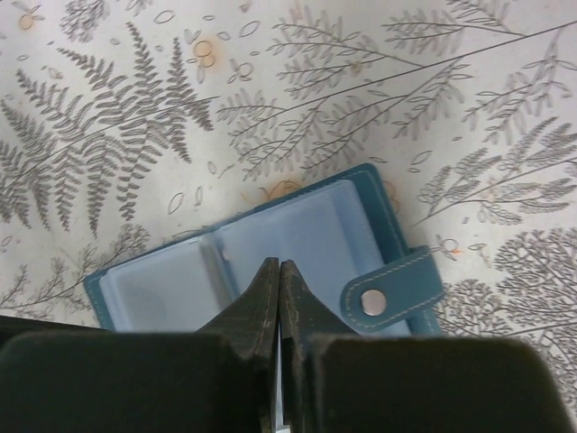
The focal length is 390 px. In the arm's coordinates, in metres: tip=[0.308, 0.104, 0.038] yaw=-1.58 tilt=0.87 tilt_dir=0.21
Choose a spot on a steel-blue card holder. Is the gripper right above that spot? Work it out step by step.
Steel-blue card holder: at (327, 227)
Spot straight below the gripper: (299, 257)
Error right in the picture ≈ 0.014 m
Error up in the picture ≈ 0.014 m
Picture right, in the arm's axes = (cos(yaw), sin(yaw)) = (cos(-1.58), sin(-1.58)) = (-0.009, -1.000)
Picture up, in the arm's axes = (-sin(yaw), cos(yaw)) = (1.000, -0.009)
Move = error right × picture right + error up × picture up = 0.014 × (-0.009, -1.000) + 0.014 × (1.000, -0.009) = (0.014, -0.014) m
Goal = tip + move = (0.308, 0.104) + (0.014, -0.014) = (0.322, 0.090) m
Length of the move = √(0.014² + (-0.014)²) = 0.01980 m
Lined up (within 0.02 m)? 0.01980 < 0.02, so yes
